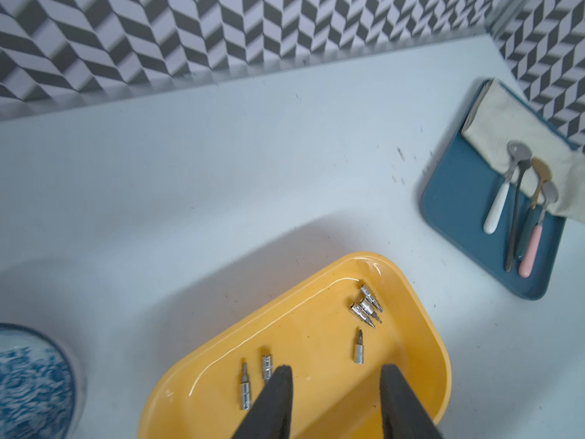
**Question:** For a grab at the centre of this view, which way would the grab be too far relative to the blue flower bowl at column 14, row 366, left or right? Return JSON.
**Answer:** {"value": "right"}

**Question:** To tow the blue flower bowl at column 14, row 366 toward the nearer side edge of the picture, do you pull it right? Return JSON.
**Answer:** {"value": "no"}

